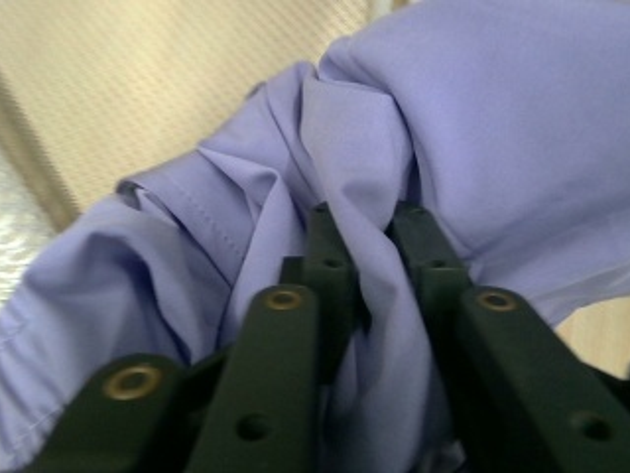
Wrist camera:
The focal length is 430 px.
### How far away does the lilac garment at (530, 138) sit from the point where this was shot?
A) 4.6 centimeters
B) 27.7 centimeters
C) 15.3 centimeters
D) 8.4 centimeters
D

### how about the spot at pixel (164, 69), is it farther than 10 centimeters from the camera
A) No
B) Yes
B

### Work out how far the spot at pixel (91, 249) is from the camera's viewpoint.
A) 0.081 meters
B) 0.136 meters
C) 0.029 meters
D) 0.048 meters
A

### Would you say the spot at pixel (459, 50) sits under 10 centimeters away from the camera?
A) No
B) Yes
B

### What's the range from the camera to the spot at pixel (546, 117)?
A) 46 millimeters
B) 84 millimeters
B

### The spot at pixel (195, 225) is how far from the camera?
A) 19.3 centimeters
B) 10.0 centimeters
B

